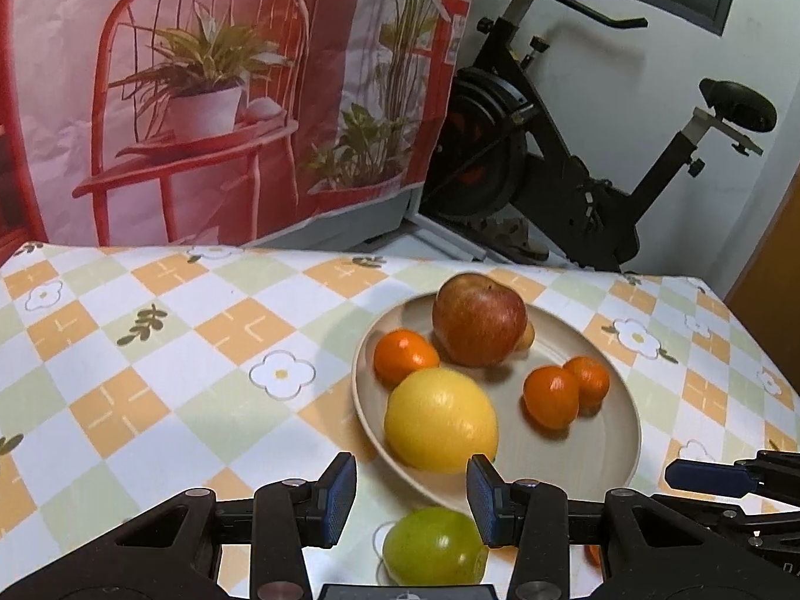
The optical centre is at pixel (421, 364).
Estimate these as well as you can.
Question: Where is the big lemon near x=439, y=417 located with respect to the camera? Answer as x, y, z in inches, with axes x right, y down, z forward.
Answer: (0.6, 1.1, 8.4)

